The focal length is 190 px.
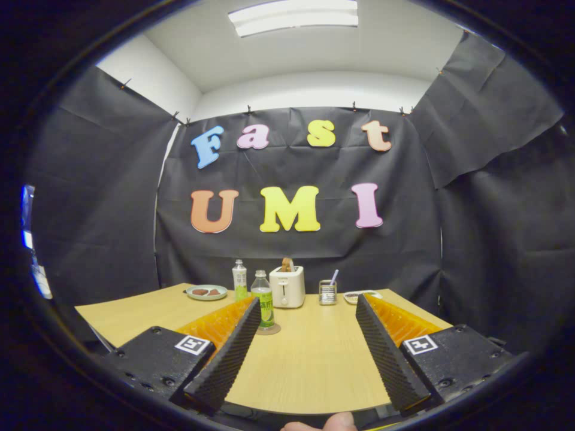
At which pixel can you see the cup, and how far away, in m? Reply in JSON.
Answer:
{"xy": [327, 293], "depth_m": 0.730}

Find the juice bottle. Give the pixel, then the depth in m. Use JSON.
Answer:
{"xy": [265, 306], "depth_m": 0.495}

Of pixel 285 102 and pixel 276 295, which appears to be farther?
pixel 285 102

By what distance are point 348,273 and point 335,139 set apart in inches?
37.40

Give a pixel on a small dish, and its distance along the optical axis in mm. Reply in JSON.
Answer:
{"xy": [351, 299], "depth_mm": 706}

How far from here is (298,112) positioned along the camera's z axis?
1.218 m

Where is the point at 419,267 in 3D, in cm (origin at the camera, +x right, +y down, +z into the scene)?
(72.1, 33.1, 84.7)

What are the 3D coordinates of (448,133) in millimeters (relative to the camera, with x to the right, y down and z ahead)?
(836, -526, 660)

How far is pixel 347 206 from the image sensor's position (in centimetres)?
103.6

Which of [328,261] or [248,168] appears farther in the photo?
[248,168]

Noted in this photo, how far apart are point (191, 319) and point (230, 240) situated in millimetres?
613

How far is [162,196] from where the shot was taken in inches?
45.97

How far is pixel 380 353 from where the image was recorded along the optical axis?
2.74 inches

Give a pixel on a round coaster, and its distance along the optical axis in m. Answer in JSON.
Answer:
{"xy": [269, 330], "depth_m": 0.467}

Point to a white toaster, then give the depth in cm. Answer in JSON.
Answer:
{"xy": [287, 286], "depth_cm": 71.0}

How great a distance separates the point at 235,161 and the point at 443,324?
1.386m

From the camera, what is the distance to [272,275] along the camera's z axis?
0.722 metres

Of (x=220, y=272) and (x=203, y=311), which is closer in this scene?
(x=203, y=311)

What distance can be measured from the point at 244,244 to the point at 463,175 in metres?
1.255

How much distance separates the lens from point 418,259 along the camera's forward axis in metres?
0.862

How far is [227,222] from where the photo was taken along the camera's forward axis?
3.596 ft

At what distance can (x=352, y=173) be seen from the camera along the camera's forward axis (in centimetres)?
106.8

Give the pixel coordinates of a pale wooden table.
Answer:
(306, 364)
